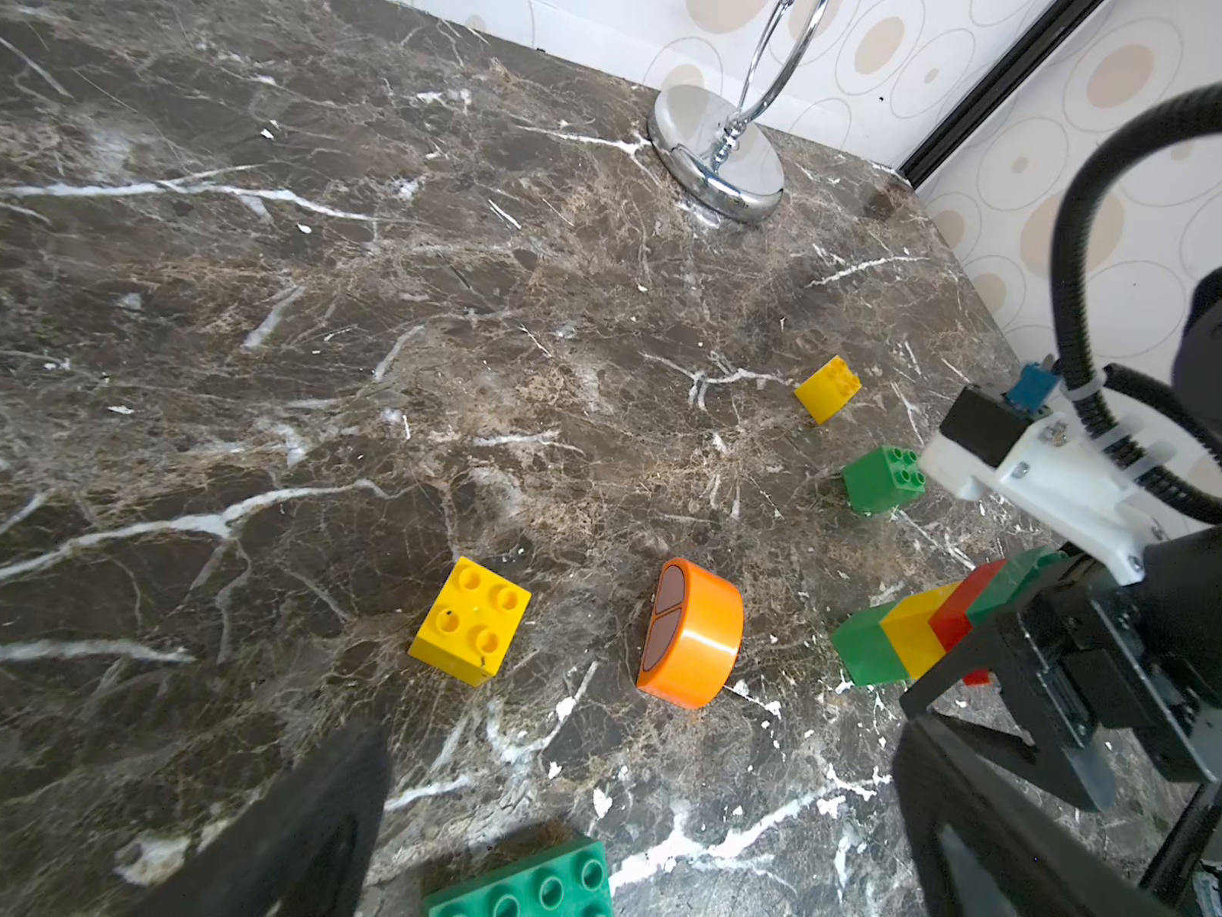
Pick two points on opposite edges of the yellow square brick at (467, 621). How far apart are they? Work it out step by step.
Actual span ≈ 3.1 cm
Edge pixels: (433, 604), (511, 643)
Apparent span = sqrt((511 - 433)^2 + (643 - 604)^2) = 87 px
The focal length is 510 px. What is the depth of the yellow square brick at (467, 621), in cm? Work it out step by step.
Distance = focal length * actual span / apparent span = 510 * 3.1 / 87 = 18.2 cm
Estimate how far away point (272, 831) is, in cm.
6.7
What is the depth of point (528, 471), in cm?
26.9
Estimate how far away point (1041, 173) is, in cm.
66.3
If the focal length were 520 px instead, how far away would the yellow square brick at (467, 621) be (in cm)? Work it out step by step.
Distance = focal length * actual span / apparent span = 520 * 3.1 / 87 = 18.5 cm
